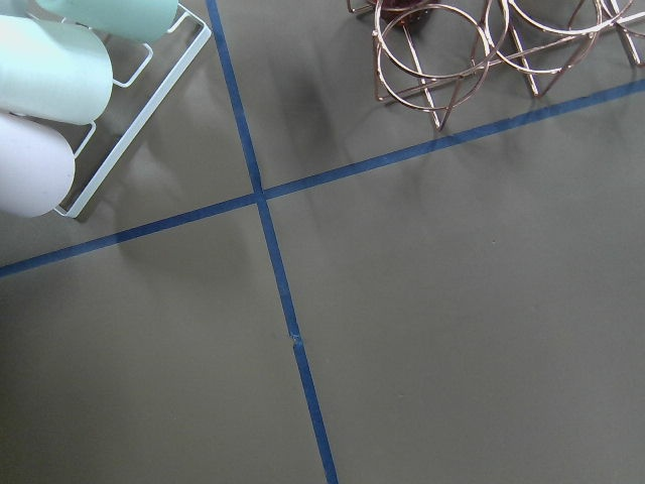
Is the surface at [586, 300] less than 40 inches from the camera? Write 1 for yes and 0 for no. 1
Estimate the distance that separates the surface at [513, 247] and the surface at [606, 233]. 3.0 inches
Estimate the camera's range to the surface at [513, 247]. 15.9 inches
Depth reading at the surface at [304, 240]? 16.8 inches
What's the camera depth reading for the surface at [584, 329]? 15.4 inches
How far is the surface at [444, 290] from where the picture was taken? 16.1 inches
